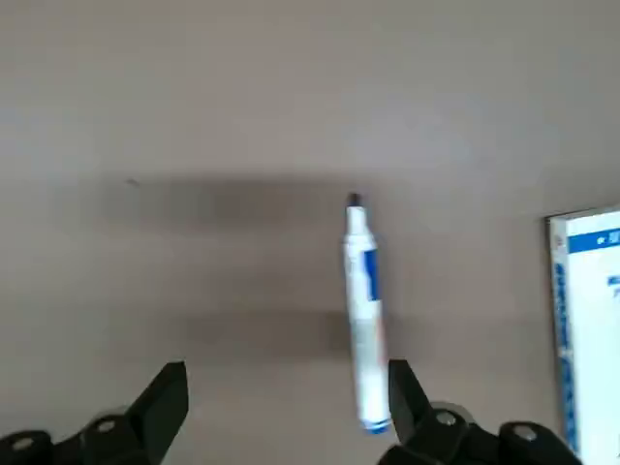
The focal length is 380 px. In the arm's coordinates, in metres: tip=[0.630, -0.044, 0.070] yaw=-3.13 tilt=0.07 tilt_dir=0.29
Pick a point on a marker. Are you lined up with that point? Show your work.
Marker: pixel (360, 246)
Where the gripper would land: (304, 313)
Offset right in the picture ≈ 0.032 m
Offset up in the picture ≈ 0.041 m
Picture right, in the arm's axes = (cos(yaw), sin(yaw)) = (cos(-3.13), sin(-3.13)) = (-1.000, -0.012)
Picture up, in the arm's axes = (-sin(yaw), cos(yaw)) = (0.012, -1.000)
Move = offset right * picture right + offset up * picture up = 0.032 * (-1.000, -0.012) + 0.041 * (0.012, -1.000) = (-0.032, -0.041) m
Goal = tip + move = (0.630, -0.044) + (-0.032, -0.041) = (0.598, -0.085) m
Distance to move = sqrt((-0.032)^2 + (-0.041)^2) = 0.052 m
Lined up (within 0.02 m)? 0.052 >= 0.02, so no
